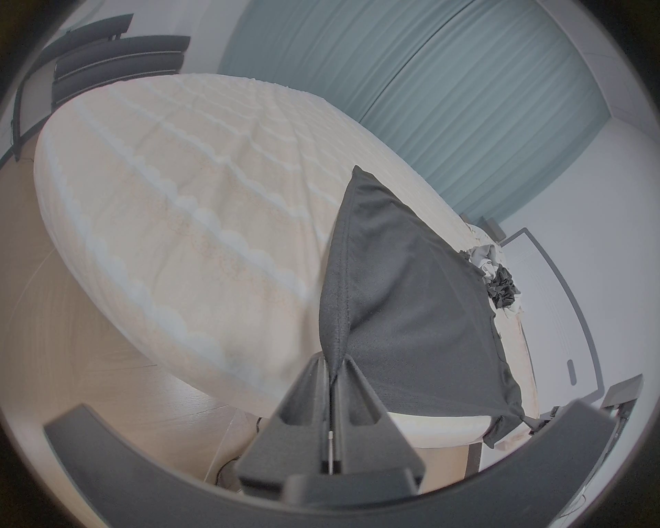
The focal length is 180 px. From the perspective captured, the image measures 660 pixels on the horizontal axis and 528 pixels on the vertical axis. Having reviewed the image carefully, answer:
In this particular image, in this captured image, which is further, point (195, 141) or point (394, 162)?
point (394, 162)

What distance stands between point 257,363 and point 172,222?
0.121 meters

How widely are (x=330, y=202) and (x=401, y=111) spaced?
5.218ft

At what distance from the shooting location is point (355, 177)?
324 mm

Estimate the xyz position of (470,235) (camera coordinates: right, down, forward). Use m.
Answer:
(0.991, -0.198, 1.046)

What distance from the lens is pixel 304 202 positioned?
0.208 m

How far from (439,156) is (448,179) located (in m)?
0.235

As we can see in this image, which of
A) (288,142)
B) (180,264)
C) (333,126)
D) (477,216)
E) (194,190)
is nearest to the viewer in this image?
(180,264)

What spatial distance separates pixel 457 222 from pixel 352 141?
0.871m

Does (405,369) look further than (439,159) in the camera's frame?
No

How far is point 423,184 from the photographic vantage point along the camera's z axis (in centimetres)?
94.5

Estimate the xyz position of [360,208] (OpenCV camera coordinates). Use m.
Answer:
(0.047, -0.084, 0.260)

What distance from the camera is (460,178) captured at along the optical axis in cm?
133.5

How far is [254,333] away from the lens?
109 millimetres

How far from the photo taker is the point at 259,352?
0.106 m

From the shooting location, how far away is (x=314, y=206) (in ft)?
0.713

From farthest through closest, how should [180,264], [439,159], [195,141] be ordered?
[439,159] > [195,141] > [180,264]

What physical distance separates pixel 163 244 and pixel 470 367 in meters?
0.395

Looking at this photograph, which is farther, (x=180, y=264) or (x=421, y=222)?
(x=421, y=222)

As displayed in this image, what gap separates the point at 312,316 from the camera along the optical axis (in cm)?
13.9

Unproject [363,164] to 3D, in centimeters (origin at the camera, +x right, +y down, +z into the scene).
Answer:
(9.3, -26.9, 43.8)

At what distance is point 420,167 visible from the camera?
139.7 cm

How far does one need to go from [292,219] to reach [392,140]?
1647mm
